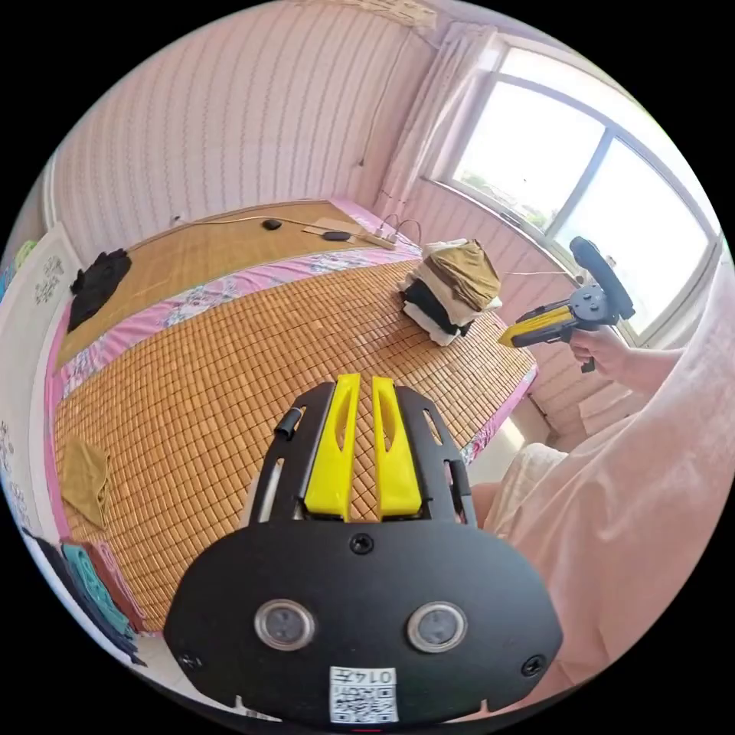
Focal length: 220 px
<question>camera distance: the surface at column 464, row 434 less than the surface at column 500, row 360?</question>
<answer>Yes</answer>
